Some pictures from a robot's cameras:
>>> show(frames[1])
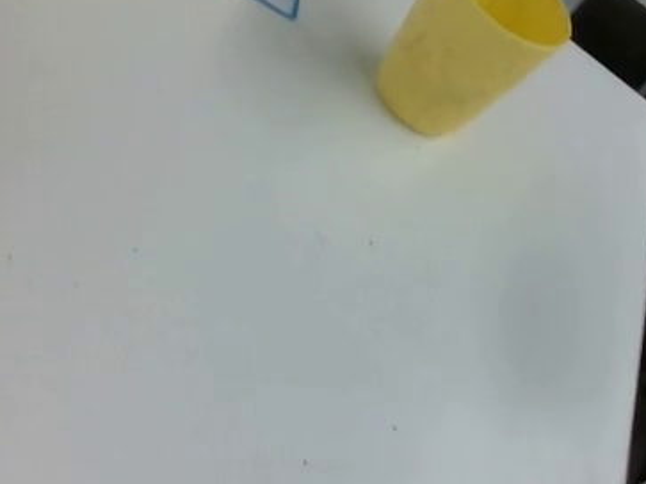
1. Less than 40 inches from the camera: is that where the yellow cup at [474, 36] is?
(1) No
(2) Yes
(2) Yes
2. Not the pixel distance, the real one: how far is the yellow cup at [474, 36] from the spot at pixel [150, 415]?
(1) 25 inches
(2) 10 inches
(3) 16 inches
(2) 10 inches
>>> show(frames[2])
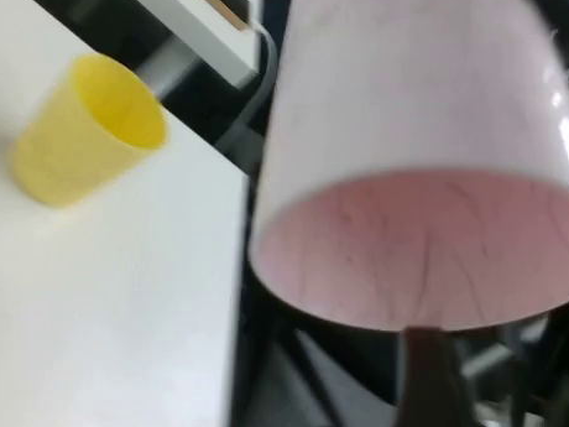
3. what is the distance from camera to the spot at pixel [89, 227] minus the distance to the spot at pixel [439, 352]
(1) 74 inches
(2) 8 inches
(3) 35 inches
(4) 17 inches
(4) 17 inches
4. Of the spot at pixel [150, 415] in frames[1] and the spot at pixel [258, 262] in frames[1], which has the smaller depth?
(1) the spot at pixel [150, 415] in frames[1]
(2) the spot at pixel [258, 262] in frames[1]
(1) the spot at pixel [150, 415] in frames[1]
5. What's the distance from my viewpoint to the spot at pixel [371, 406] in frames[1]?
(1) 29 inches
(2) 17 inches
(2) 17 inches
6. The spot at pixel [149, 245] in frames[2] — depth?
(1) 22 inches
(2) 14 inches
(1) 22 inches
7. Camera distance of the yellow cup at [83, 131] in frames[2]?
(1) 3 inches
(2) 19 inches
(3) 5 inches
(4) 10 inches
(2) 19 inches
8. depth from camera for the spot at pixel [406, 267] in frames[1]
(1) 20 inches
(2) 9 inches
(1) 20 inches
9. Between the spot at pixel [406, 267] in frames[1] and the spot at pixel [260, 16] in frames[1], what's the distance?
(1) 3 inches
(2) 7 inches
(2) 7 inches
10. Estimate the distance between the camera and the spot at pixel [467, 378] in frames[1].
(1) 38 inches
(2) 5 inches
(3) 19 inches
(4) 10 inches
(3) 19 inches
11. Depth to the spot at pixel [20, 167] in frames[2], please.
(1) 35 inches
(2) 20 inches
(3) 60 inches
(2) 20 inches
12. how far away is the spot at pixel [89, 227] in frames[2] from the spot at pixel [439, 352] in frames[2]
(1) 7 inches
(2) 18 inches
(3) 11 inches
(2) 18 inches
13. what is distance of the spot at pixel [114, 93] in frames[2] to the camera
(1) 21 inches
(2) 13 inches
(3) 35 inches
(1) 21 inches
